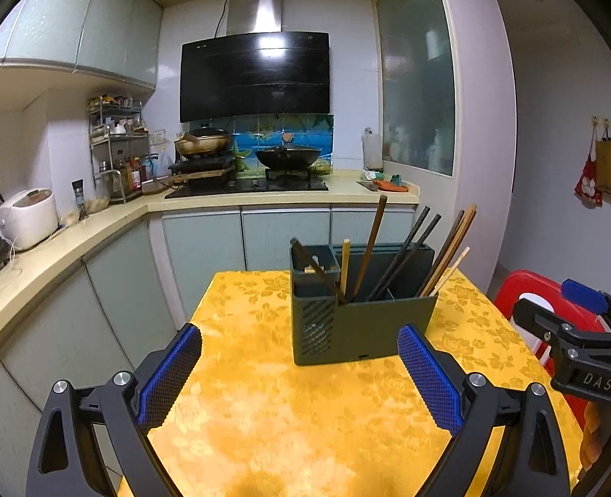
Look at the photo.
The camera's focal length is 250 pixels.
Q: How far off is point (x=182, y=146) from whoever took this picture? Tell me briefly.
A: Point (x=182, y=146) sits about 1.021 meters away.
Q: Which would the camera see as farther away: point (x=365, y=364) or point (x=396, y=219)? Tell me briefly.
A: It's point (x=396, y=219).
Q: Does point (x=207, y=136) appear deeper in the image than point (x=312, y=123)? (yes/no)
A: no
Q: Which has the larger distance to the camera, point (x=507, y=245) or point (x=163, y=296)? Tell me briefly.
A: Point (x=507, y=245) is deeper.
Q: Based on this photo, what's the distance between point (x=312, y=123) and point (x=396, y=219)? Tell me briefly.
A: Looks like 0.776 meters.
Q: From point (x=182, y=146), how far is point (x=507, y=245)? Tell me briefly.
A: The distance is about 2.551 meters.
